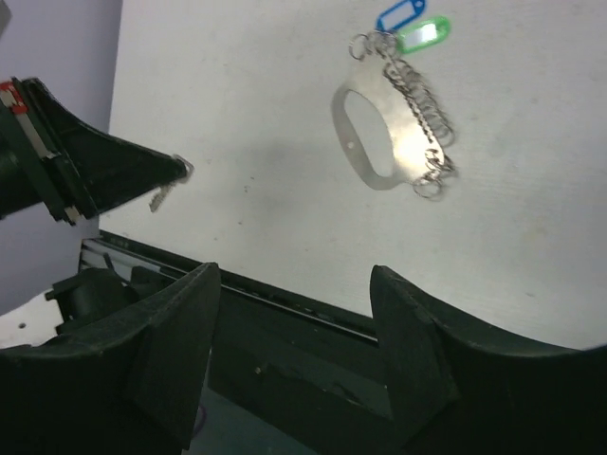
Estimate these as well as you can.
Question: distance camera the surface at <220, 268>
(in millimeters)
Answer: The surface at <220, 268> has a depth from the camera of 496 millimeters.

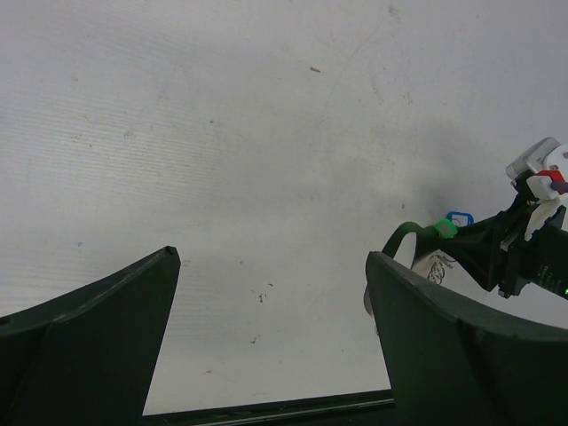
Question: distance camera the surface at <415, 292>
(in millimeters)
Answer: The surface at <415, 292> has a depth from the camera of 96 millimeters.

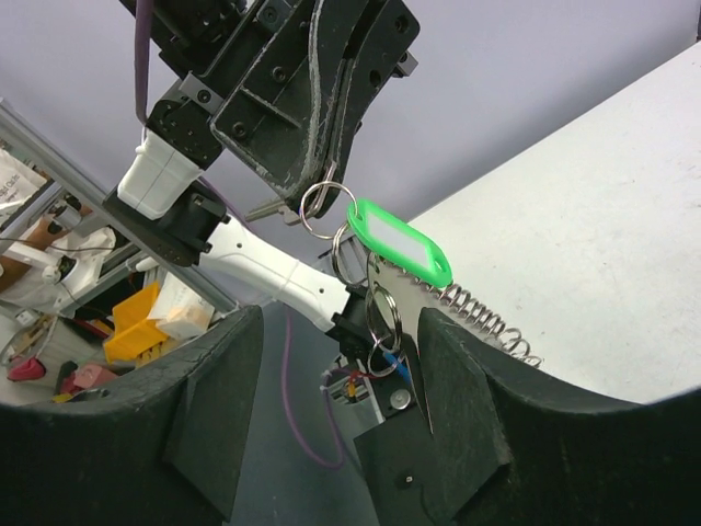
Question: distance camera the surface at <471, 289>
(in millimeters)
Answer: The surface at <471, 289> has a depth from the camera of 673 millimeters.

